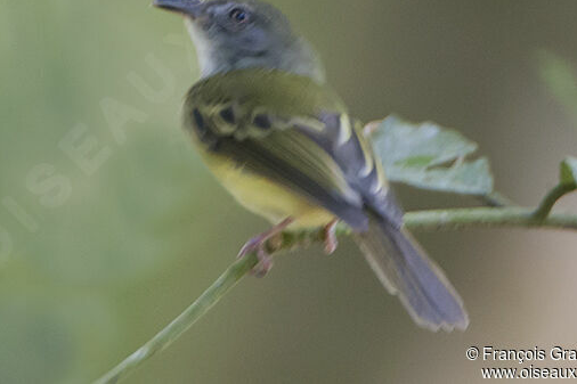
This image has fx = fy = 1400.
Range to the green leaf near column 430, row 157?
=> 359 millimeters
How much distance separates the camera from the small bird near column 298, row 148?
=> 382 millimeters
